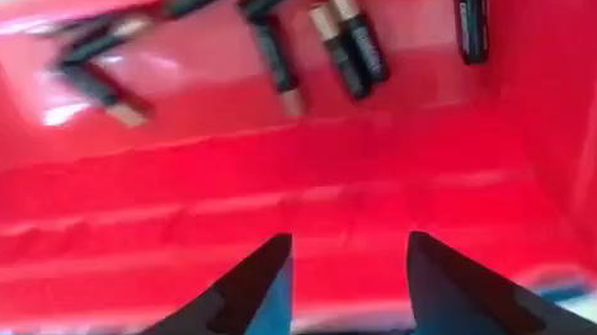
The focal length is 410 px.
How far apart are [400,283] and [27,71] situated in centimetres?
18.9

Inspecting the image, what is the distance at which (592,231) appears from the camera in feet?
0.35

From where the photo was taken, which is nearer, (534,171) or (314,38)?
(534,171)

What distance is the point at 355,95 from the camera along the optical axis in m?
0.17

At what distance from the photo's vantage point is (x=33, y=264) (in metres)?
0.16

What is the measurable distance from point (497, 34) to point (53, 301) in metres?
0.19

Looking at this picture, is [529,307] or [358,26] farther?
[358,26]

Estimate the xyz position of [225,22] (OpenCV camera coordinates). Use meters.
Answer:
(-0.030, -0.059, 0.172)

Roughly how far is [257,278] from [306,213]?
0.242ft

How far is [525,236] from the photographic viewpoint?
118mm

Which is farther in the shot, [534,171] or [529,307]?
[534,171]

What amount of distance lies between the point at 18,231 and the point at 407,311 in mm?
167

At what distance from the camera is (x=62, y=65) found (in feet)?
0.61

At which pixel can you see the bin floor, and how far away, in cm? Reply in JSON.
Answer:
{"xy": [294, 182], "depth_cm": 16.3}

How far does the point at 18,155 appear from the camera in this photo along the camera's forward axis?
22.0 cm

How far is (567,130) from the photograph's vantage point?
4.47 inches

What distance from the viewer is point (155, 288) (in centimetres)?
13.9

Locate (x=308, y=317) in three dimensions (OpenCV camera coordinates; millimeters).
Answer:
(3, 44, 119)
